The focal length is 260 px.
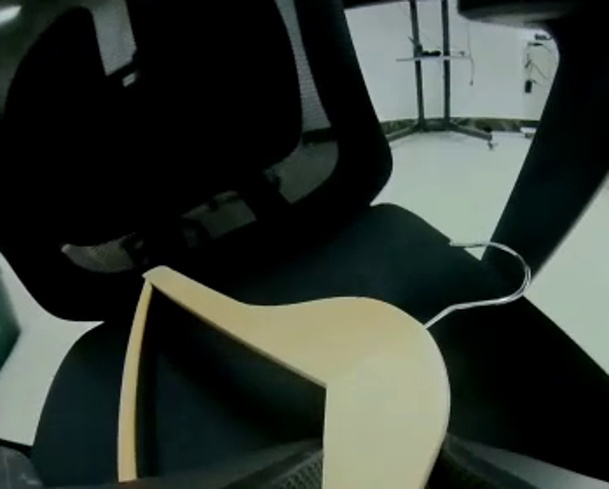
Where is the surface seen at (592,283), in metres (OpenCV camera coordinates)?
(1.244, 0.109, 0.711)

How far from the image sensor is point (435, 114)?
2188mm

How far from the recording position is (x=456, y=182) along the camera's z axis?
147.8 centimetres

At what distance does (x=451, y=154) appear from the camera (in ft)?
5.876

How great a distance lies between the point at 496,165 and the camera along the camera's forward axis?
1548 millimetres

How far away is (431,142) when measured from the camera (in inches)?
79.98

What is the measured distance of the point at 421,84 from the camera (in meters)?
1.945

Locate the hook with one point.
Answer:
[527, 276]

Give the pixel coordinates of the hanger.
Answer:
[370, 416]

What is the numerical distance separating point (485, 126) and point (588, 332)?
221.6 centimetres

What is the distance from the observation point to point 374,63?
7.190 ft

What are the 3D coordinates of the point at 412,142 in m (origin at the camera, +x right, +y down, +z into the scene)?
(0.876, -0.907, 2.102)

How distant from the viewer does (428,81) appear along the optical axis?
2.024 m
